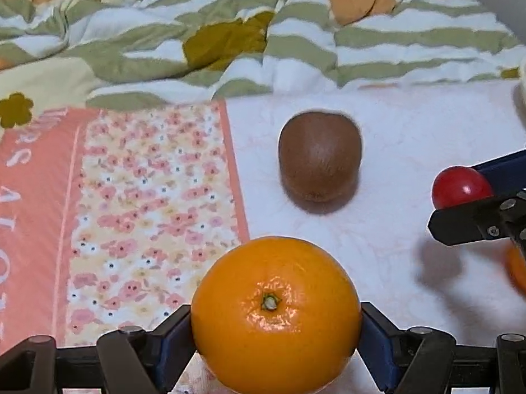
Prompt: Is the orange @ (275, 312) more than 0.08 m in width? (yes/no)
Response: no

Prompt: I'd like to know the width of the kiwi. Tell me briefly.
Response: Just about 0.051 m.

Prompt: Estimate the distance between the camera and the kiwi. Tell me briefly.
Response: The kiwi sits about 0.244 m away.

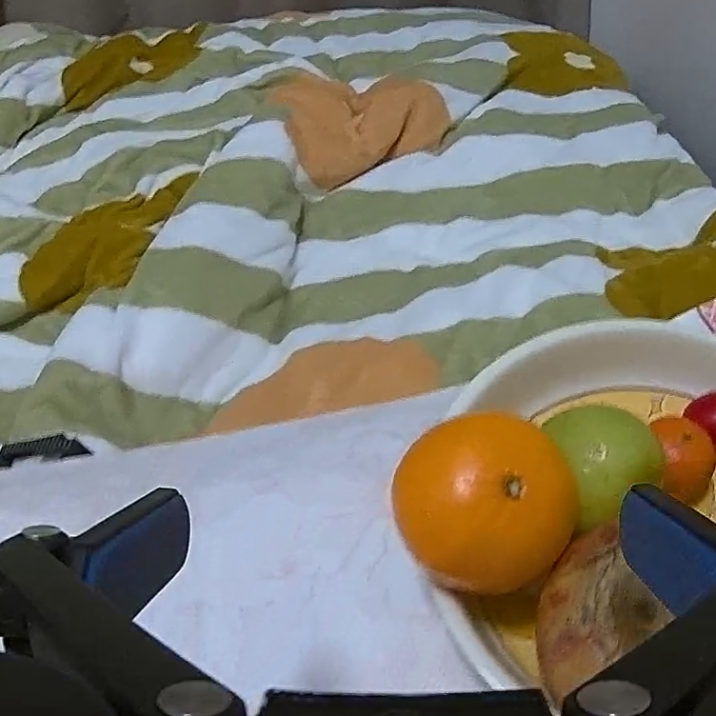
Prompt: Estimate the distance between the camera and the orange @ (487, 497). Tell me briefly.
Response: The orange @ (487, 497) sits about 0.203 m away.

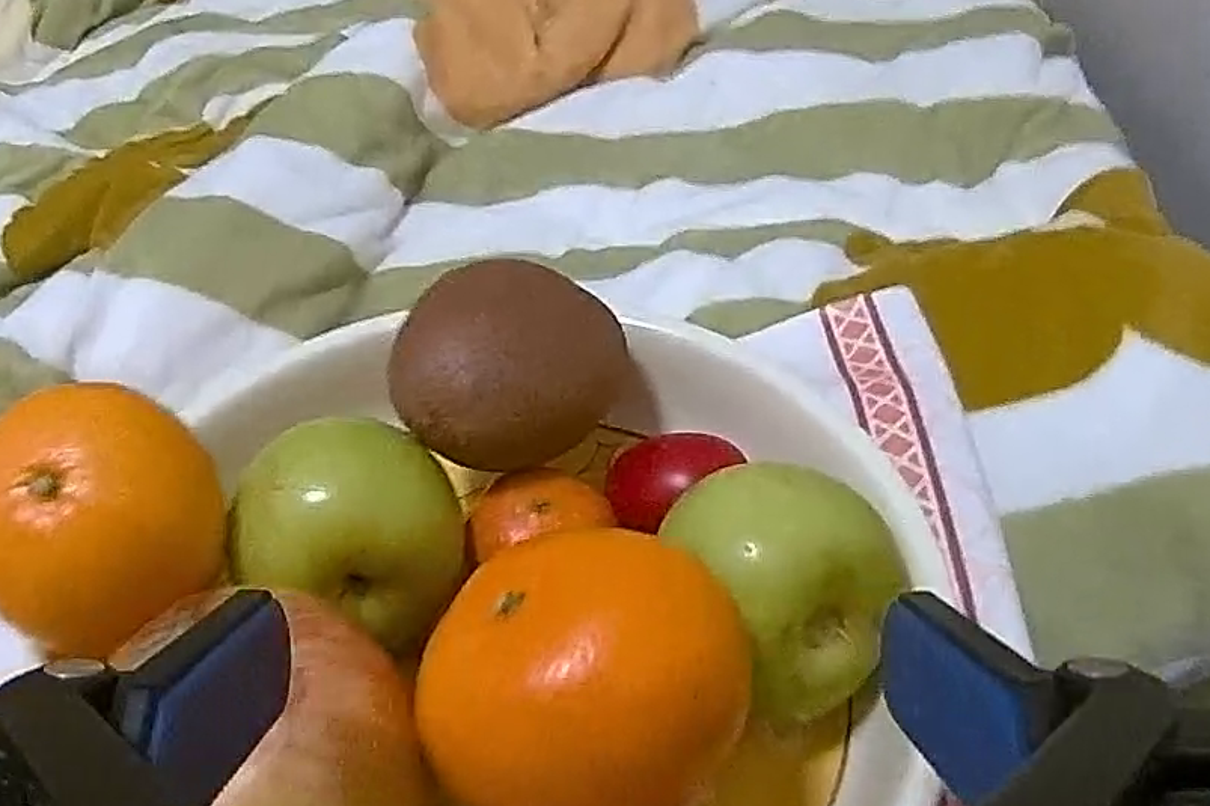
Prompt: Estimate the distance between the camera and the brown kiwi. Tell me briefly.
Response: The brown kiwi sits about 0.251 m away.

